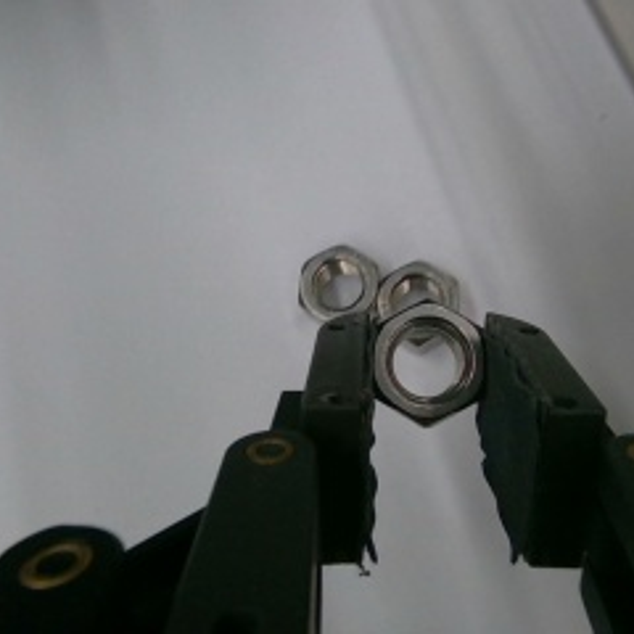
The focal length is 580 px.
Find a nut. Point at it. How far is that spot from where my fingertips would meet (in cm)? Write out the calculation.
Where the fingertips would meet: at (414, 350), depth ≈ 11.2 cm
Nut: at (339, 262), depth ≈ 16.3 cm
Ahead = object depth - fingertip depth = 16.3 - 11.2 = 5.1 cm
Right of the fingertips ≈ -1.7 cm
Down from the fingertips ≈ -2.2 cm
Total distance = sqrt(ahead^2 + right^2 + down^2) = sqrt(5.1^2 + (-1.7)^2 + (-2.2)^2) = 5.8 cm
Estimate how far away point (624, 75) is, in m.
0.177
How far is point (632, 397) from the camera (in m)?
0.152
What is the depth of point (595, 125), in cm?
17.4
